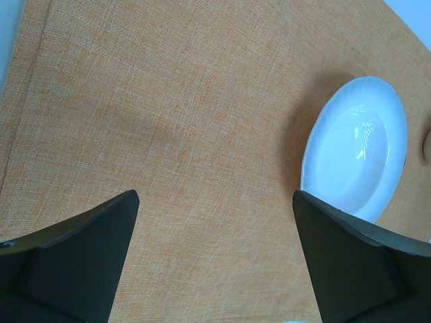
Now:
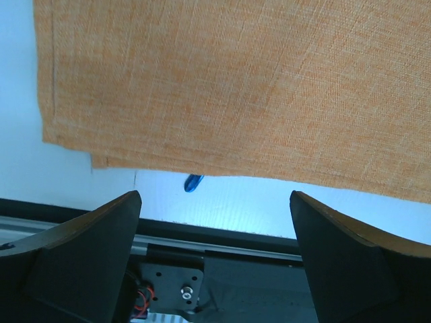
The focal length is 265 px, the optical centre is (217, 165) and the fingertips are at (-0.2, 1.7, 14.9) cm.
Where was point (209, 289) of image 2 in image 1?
out of view
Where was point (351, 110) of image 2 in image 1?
[244, 269]
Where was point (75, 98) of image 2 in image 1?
out of view
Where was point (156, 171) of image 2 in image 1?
out of view
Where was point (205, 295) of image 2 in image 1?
out of view
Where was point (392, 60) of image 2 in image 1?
[265, 236]
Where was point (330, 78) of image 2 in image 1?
[232, 254]
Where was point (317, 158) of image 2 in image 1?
[223, 308]
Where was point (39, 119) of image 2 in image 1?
out of view
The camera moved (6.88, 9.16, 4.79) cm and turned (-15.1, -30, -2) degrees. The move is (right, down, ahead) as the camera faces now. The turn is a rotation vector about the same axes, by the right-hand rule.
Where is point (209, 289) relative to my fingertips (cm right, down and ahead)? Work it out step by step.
Match in image 1: out of view, so can't triangulate
Depth: about 31.2 cm
Right of the camera = (x - centre x) * depth / focal length = (209 - 217) * 31.2 / 265 = -0.9 cm
Down from the camera = (y - centre y) * depth / focal length = (289 - 165) * 31.2 / 265 = 14.6 cm
Offset = (right, down, depth) - fingertips = (-0.9, 14.6, 31.2) - (-0.2, 1.7, 14.9) = (-0.7, 12.9, 16.3) cm
Between the fingers? no
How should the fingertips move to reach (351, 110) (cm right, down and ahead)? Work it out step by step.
Match in image 1: (244, 269)
Lens distortion: small
Corrected for the turn = (244, 269) rotated by (15.1, 30, 2) degrees = (397, 210)
Parallax in y = 210 - 110 = 100 px
Pixels from centre = 210 - 165 = 45 px
Depth = (focal length * move down - pixels from centre * move ahead) / parallax = (265 * 9.16 - 45 * 4.79) / 100 = (2427.4 - 215.55) / 100 = 2211.85 / 100 = 22.1 cm
Right of the camera = (x - centre x) * depth / focal length = (351 - 217) * 22.1 / 265 = 11.2 cm
Down from the camera = (y - centre y) * depth / focal length = (110 - 165) * 22.1 / 265 = -4.6 cm
Offset = (right, down, depth) - fingertips = (11.2, -4.6, 22.1) - (-0.2, 1.7, 14.9) = (11.4, -6.3, 7.2) cm
Between the fingers? no
